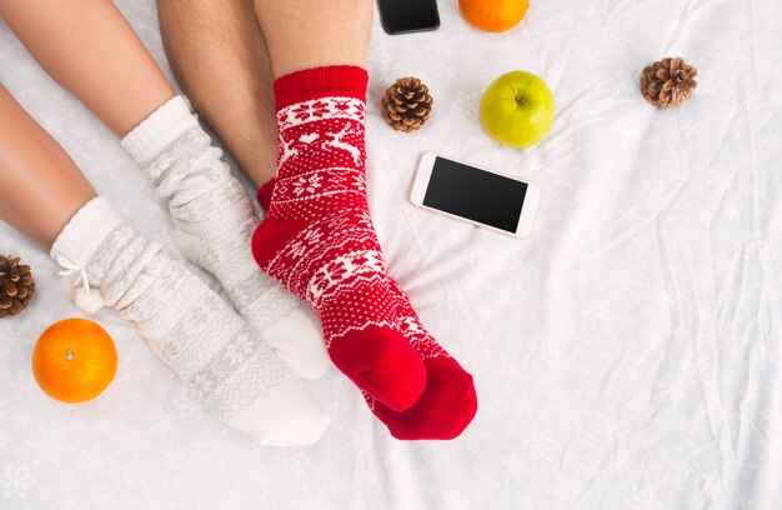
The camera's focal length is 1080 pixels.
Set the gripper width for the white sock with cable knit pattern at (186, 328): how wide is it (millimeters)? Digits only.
84
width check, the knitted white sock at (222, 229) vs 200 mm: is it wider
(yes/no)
No
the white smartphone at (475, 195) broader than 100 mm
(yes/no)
No
